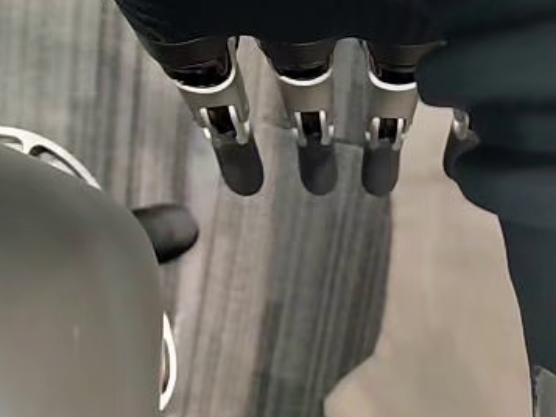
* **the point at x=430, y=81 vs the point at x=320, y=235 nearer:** the point at x=430, y=81
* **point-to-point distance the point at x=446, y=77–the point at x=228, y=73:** 9 cm
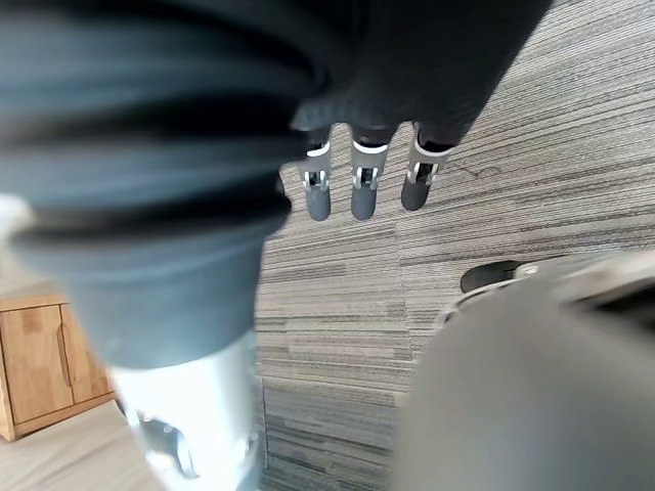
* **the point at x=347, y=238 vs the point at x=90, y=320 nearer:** the point at x=90, y=320
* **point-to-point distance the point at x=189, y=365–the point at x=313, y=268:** 67 cm
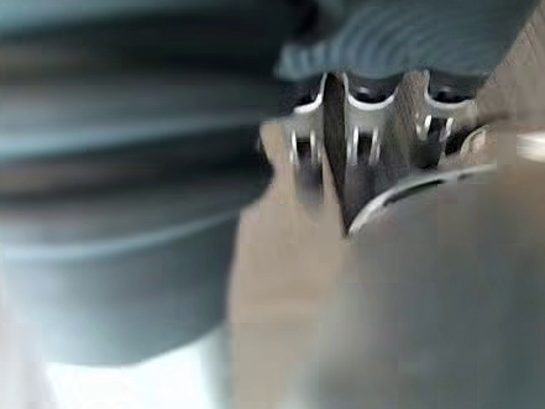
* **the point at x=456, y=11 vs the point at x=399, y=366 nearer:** the point at x=456, y=11
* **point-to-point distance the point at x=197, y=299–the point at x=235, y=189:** 2 cm
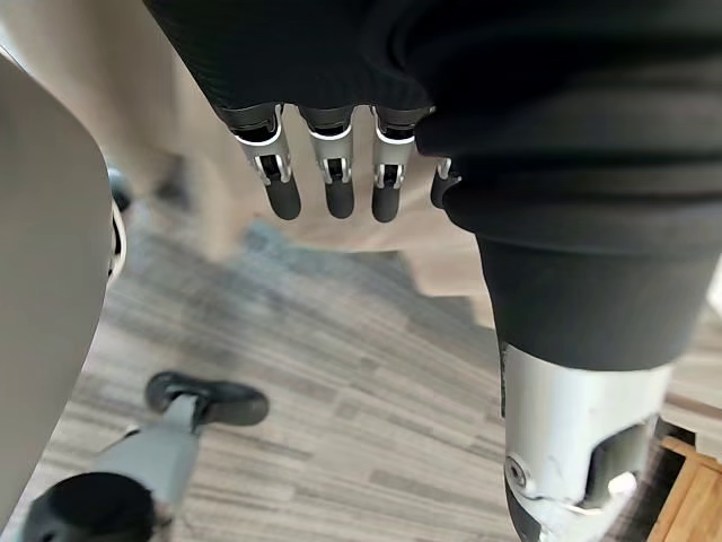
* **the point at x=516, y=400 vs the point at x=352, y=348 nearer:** the point at x=516, y=400
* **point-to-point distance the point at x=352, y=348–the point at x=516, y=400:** 59 cm
